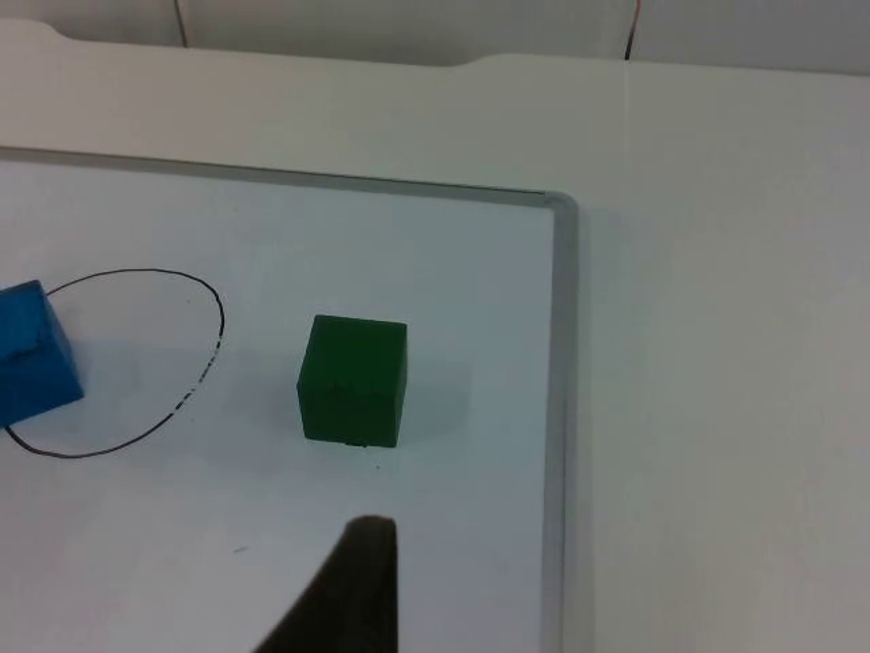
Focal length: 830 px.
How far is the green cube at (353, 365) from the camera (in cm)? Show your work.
Physical span ≈ 6.7 cm
Edge pixels: (345, 443), (358, 319)
Apparent span = √((358 - 345)² + (443 - 319)²) = 125 px
Distance from the camera = focal length · physical span / apparent span = 830 · 6.7 / 125 = 44.5 cm
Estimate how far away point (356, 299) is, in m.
0.515
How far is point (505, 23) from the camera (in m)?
0.707
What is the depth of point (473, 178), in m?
0.601
